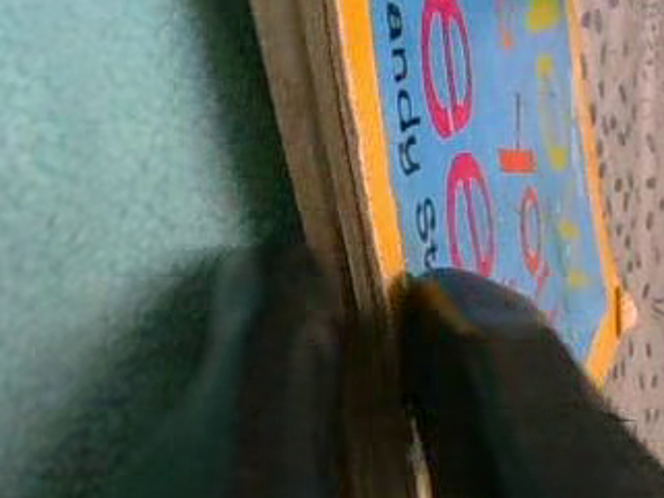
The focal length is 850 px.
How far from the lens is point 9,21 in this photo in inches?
3.01

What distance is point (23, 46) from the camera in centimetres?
7.8

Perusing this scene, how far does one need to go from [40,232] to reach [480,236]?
78mm

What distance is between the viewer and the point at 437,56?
0.404 feet

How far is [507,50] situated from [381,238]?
0.08 metres

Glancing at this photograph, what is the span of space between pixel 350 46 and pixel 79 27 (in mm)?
29

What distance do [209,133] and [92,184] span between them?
0.072 ft

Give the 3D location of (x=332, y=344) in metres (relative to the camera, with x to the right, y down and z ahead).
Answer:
(0.000, 0.009, 0.078)

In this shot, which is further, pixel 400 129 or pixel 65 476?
pixel 400 129

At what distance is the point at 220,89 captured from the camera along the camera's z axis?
10.1cm

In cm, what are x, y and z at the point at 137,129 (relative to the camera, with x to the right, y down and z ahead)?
(-2.0, -1.2, 8.7)

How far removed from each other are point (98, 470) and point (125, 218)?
2.6 cm

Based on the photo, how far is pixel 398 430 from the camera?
0.10 meters

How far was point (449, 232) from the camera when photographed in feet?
0.40

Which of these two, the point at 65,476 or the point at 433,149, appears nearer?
the point at 65,476

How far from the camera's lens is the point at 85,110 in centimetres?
8.0

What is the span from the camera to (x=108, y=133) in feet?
0.27

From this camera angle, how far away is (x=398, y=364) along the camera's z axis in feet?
0.32

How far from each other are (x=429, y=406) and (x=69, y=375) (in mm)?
36

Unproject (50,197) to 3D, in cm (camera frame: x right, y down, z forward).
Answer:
(-2.6, -0.5, 7.8)
